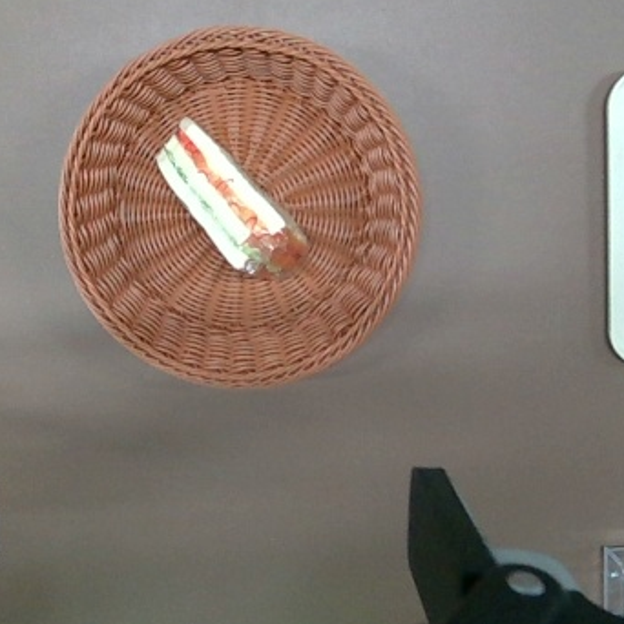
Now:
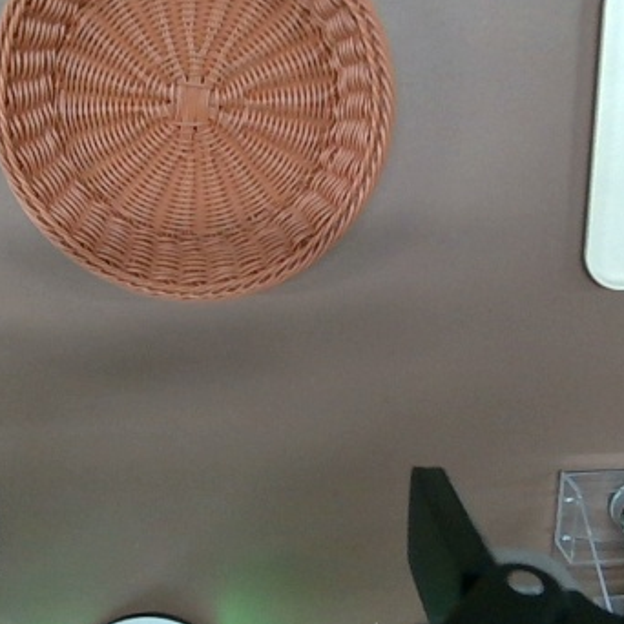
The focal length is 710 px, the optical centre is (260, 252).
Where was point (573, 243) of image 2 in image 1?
[597, 323]
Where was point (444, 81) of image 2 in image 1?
[465, 179]
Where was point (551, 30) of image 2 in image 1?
[561, 130]
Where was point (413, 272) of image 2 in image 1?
[447, 355]
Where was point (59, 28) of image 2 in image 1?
[120, 147]
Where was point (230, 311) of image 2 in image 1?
[277, 396]
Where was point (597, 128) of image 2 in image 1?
[611, 216]
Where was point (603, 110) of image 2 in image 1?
[615, 199]
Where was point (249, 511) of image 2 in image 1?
[300, 591]
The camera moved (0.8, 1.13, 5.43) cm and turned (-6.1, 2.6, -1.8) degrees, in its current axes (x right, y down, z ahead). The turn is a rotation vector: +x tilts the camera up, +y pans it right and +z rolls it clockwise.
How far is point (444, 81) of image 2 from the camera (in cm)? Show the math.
Match in image 1: (465, 179)
Lens distortion: small
Corrected for the turn = (465, 179) rotated by (6.1, -2.6, 1.8) degrees = (437, 109)
Shift in y = 109 - 81 = 28 px
Pixels from centre = 109 - 252 = -143 px
Depth = (focal length * move down - pixels from centre * move ahead) / shift = (710 * 1.13 - (-143) * 5.43) / 28 = (802.3 - (-776.49)) / 28 = 1578.79 / 28 = 56.4 cm
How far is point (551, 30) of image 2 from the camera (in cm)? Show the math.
Match in image 1: (561, 130)
Lens distortion: small
Corrected for the turn = (561, 130) rotated by (6.1, -2.6, 1.8) degrees = (535, 63)
Shift in y = 63 - 30 = 33 px
Pixels from centre = 63 - 252 = -189 px
Depth = (focal length * move down - pixels from centre * move ahead) / shift = (710 * 1.13 - (-189) * 5.43) / 33 = (802.3 - (-1026.27)) / 33 = 1828.57 / 33 = 55.4 cm
